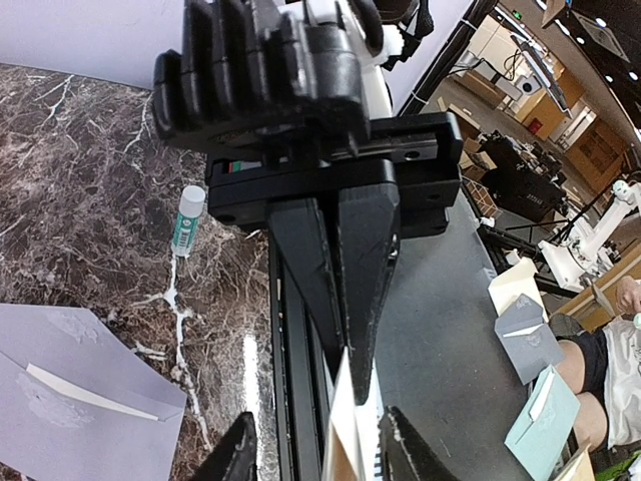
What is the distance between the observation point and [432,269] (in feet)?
1.833

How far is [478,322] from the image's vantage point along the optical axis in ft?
1.719

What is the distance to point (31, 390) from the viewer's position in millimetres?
207

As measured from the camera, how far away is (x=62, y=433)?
20.0 centimetres

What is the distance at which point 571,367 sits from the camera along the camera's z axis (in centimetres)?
64.0

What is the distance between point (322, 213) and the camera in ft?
0.401

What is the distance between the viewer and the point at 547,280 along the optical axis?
2.379 ft

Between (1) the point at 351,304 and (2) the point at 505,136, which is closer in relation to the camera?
(1) the point at 351,304

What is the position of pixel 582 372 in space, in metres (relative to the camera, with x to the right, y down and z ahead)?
(0.694, 0.334, 0.648)

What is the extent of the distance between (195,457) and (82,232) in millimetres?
265

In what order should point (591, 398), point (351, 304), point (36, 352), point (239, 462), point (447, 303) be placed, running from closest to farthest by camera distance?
point (239, 462), point (351, 304), point (36, 352), point (447, 303), point (591, 398)

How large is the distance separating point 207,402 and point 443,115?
0.293 metres

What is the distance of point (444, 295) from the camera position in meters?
0.528

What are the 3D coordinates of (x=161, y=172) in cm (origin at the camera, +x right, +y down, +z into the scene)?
(-20.8, -9.6, 43.9)

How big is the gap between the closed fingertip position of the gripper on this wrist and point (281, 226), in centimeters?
6.7

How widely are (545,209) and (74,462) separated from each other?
4.160 m

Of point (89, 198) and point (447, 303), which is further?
point (447, 303)

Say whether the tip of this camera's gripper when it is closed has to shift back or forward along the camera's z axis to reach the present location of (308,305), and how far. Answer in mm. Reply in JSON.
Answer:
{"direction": "forward", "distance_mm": 27}

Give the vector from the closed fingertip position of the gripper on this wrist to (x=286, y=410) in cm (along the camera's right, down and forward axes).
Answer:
(-2.7, 11.1, 21.8)

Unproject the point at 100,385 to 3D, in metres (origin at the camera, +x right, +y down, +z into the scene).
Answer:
(-0.184, 0.125, 0.243)

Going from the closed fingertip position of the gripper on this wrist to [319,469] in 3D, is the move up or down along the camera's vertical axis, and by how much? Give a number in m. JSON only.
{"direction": "down", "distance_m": 0.164}

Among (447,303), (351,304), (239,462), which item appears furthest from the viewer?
(447,303)

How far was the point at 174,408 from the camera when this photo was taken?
0.866 ft

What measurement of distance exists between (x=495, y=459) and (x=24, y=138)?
799 millimetres

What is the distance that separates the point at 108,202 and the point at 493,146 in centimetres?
369.5

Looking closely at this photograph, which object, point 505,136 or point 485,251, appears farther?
point 505,136

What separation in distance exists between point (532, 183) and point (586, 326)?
6.884ft
